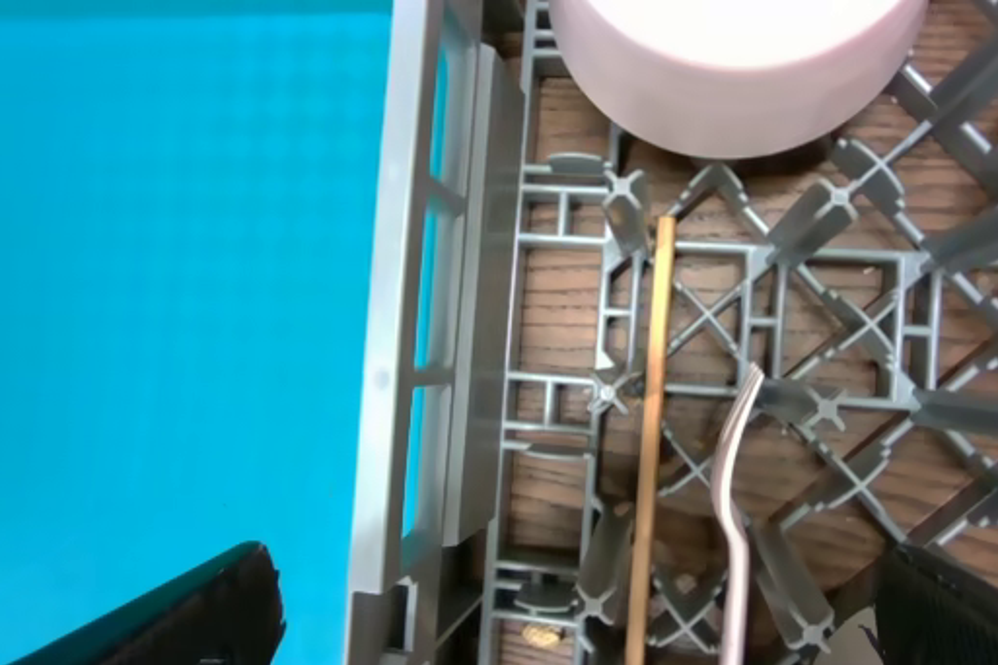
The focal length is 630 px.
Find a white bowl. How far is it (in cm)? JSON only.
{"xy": [738, 69], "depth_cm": 15.7}
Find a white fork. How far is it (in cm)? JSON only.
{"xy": [734, 525], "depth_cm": 19.1}
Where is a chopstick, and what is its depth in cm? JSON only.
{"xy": [648, 448], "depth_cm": 22.1}
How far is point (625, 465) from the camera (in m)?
0.24
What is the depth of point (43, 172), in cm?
29.3
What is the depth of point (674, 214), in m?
0.23
